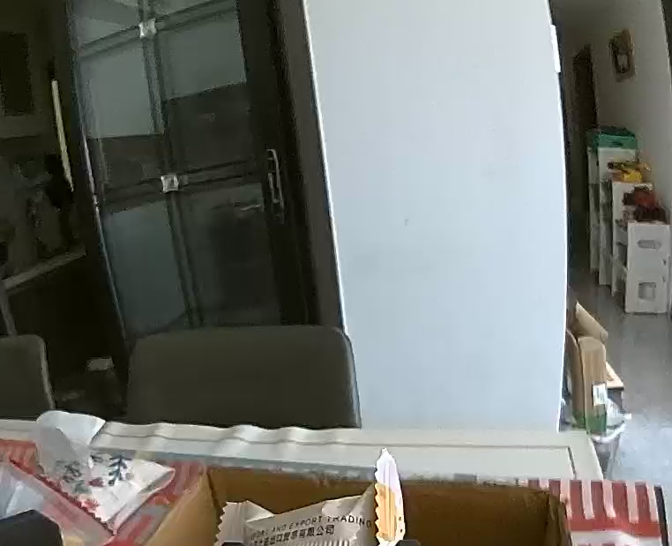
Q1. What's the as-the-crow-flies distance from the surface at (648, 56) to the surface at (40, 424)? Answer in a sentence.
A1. The direct distance between the surface at (648, 56) and the surface at (40, 424) works out to 3.94 m.

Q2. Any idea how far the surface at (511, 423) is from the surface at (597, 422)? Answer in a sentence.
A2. A string stretched from the surface at (511, 423) to the surface at (597, 422) would measure 0.27 m.

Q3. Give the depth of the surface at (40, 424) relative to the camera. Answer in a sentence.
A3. The estimated depth of the surface at (40, 424) from the camera is 0.55 m.

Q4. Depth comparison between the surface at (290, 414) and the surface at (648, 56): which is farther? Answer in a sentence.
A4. Of the two, the surface at (290, 414) and the surface at (648, 56), the farther is the surface at (648, 56).

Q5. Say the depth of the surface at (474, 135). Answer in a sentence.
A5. As far as I can tell, the surface at (474, 135) is 1.29 m from the camera.

